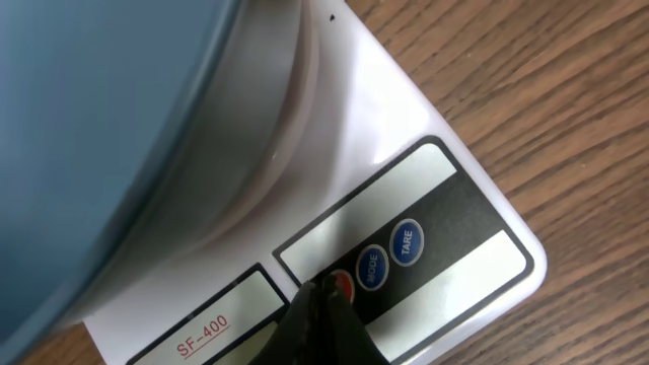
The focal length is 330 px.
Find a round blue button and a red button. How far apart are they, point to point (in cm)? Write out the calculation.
Round blue button: pixel (407, 239), depth ≈ 11.0 cm
Red button: pixel (343, 278), depth ≈ 11.2 cm
Difference across the image ≈ 2.5 cm
Depth difference = 11.2 - 11.0 = 0.2 cm
Total distance = sqrt(difference across the image^2 + depth difference^2) = sqrt(2.5^2 + 0.2^2) = 2.5 cm
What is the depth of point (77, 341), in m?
0.154
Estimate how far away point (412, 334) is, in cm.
11.1
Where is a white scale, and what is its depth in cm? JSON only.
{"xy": [386, 207], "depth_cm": 11.0}
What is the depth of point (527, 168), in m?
0.121
